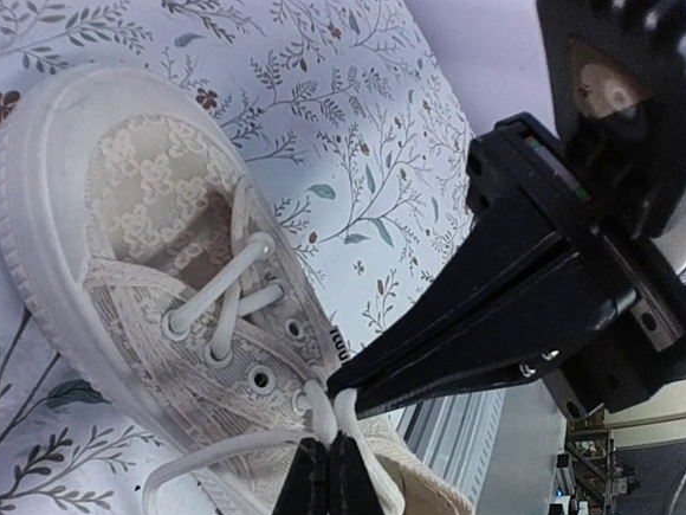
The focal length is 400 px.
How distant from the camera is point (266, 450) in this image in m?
0.11

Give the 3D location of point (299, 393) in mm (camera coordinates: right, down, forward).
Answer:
(-14, 44, 124)

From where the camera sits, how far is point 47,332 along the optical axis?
0.336 ft

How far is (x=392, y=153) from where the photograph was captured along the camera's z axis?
34.2 cm

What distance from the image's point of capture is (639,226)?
65 millimetres

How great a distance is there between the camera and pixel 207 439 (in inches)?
4.14

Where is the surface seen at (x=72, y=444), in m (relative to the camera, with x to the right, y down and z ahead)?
(-0.095, 0.067, 0.111)

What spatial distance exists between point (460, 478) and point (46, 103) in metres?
0.39

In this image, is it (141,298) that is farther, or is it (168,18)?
(168,18)

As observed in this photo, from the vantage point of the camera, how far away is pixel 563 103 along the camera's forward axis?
0.222 feet

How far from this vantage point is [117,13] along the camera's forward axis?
0.15 meters

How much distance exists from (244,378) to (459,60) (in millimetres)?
594

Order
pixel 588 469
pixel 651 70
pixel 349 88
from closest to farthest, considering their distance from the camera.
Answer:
pixel 651 70, pixel 349 88, pixel 588 469

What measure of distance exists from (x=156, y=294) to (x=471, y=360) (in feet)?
0.28

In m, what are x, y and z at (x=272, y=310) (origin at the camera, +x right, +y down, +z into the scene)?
(-0.024, 0.018, 0.136)

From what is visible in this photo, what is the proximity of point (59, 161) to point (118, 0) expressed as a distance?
0.13m

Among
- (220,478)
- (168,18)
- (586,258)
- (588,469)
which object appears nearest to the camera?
(586,258)

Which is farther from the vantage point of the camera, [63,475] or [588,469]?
[588,469]

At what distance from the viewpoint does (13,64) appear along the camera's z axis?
0.11m

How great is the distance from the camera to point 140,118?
10.7 centimetres

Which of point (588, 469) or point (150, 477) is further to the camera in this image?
point (588, 469)

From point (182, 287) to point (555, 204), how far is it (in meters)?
0.11

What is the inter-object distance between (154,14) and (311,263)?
0.17m
